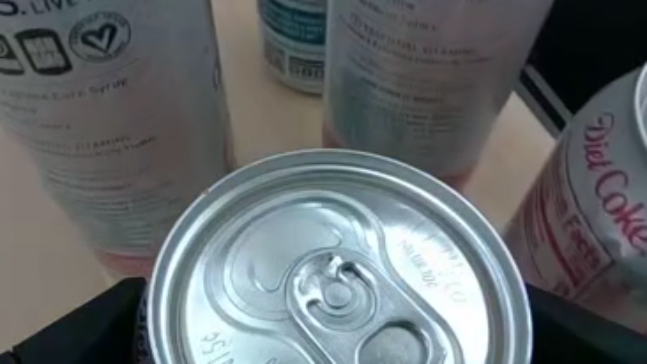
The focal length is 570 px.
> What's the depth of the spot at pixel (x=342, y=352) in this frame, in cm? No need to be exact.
roughly 8 centimeters
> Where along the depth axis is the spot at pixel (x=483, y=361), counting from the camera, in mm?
roughly 85 millimeters
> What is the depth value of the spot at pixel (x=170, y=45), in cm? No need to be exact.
roughly 11 centimeters
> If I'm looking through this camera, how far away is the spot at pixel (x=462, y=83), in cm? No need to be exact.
roughly 15 centimeters
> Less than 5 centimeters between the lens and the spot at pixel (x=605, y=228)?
no
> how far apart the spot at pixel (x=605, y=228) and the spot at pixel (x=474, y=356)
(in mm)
roughly 46 millimeters
